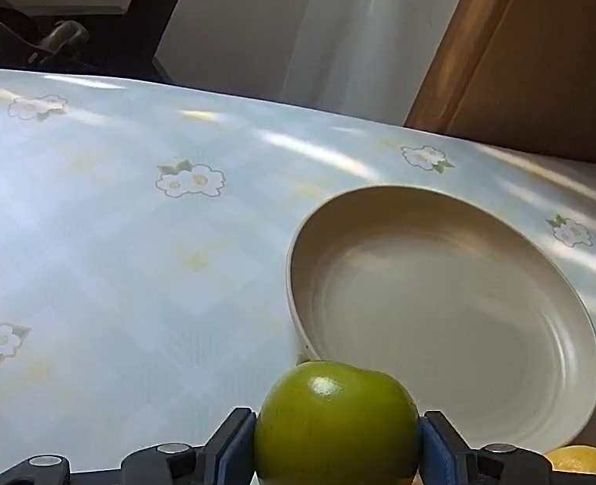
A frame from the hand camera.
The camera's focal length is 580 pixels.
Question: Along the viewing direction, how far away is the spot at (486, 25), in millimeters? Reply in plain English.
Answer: The camera is 478 mm from the spot at (486, 25).

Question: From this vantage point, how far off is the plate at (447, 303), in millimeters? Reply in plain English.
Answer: 347 mm or so.

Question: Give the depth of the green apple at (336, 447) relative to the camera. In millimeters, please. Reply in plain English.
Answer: Approximately 127 mm.

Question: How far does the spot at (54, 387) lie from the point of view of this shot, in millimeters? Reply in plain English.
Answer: Roughly 247 mm from the viewpoint.

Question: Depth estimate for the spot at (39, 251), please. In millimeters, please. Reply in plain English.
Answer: Maybe 301 mm.

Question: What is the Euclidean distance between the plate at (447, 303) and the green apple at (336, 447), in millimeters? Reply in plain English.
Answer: approx 235 mm

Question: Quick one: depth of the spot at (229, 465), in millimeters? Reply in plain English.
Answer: The camera is 115 mm from the spot at (229, 465).

